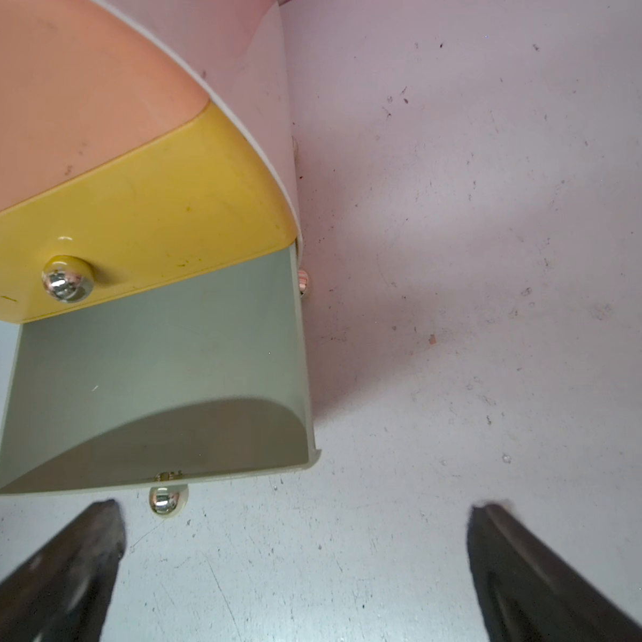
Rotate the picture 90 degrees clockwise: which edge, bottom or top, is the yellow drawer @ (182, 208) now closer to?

Top.

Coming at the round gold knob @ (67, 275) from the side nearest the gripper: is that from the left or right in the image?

Right.

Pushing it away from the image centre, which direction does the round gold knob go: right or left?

Left.

